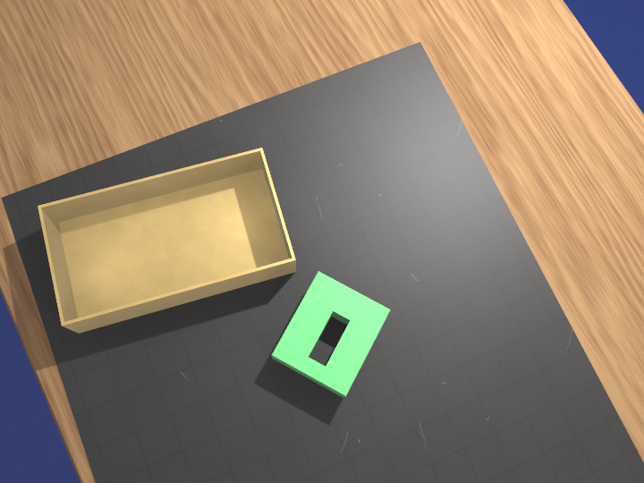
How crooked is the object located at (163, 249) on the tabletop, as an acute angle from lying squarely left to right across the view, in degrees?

17 degrees

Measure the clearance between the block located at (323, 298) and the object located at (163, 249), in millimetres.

17 millimetres

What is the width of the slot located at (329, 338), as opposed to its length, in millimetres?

15 millimetres

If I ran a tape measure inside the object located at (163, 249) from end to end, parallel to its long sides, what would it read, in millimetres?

169 millimetres

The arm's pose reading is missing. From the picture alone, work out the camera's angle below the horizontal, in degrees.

74 degrees

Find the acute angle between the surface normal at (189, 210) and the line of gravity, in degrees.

0 degrees

